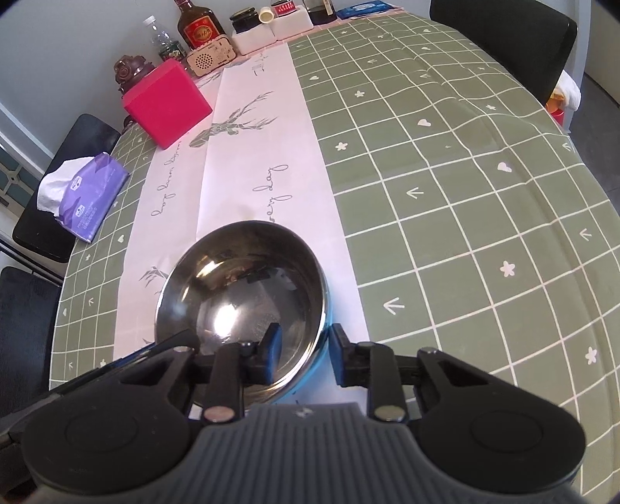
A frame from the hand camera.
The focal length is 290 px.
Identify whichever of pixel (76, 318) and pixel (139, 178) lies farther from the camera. pixel (139, 178)
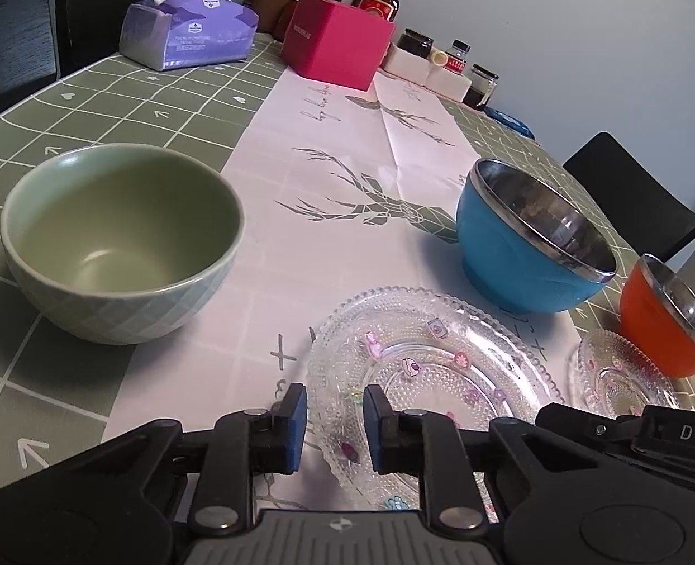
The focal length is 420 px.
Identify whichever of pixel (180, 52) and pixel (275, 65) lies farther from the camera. pixel (275, 65)
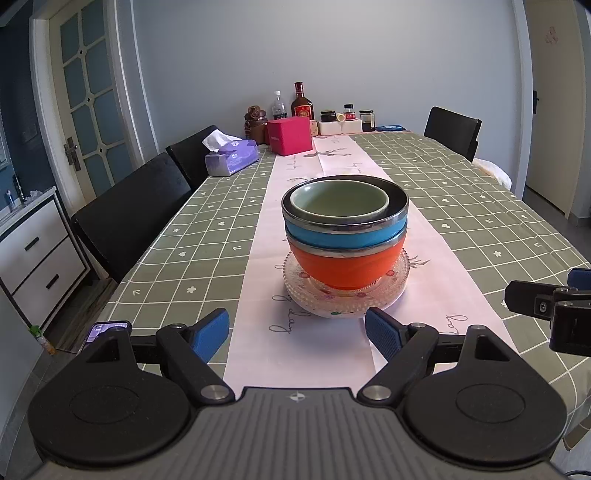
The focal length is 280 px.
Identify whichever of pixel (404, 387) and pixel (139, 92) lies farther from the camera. pixel (139, 92)
